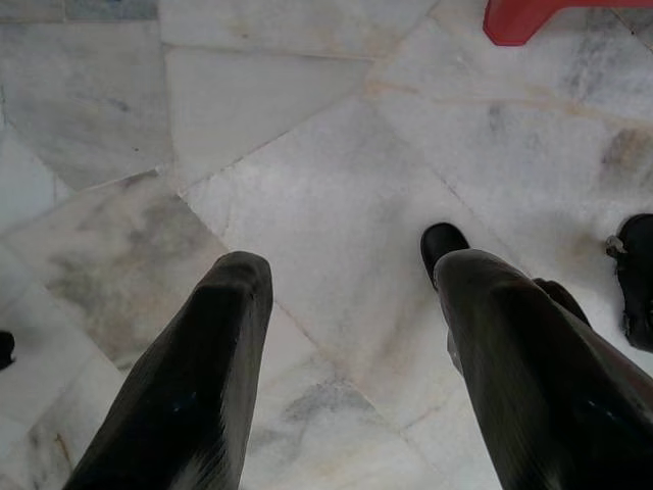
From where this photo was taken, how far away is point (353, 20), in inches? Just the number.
24.9
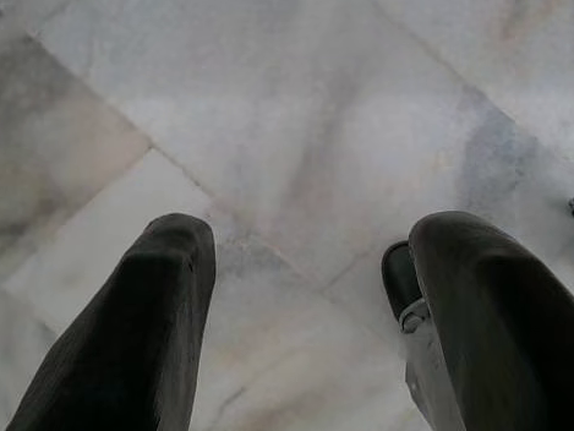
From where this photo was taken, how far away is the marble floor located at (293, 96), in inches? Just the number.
25.1
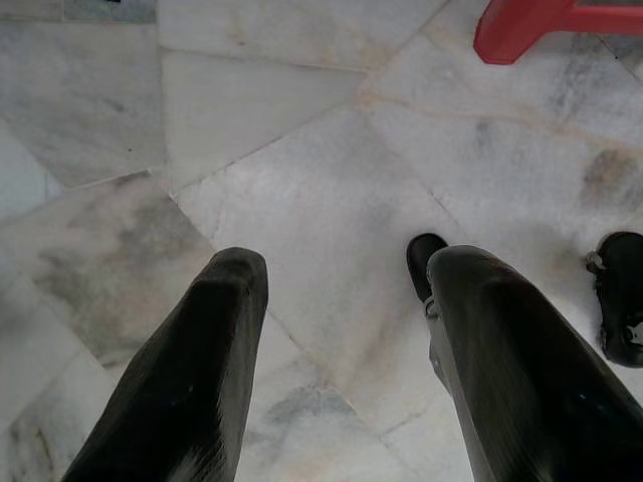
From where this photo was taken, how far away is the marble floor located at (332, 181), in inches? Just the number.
25.5
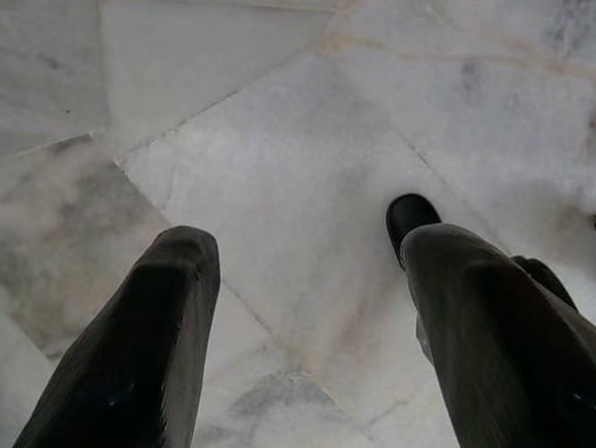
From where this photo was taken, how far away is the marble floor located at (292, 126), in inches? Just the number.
25.8
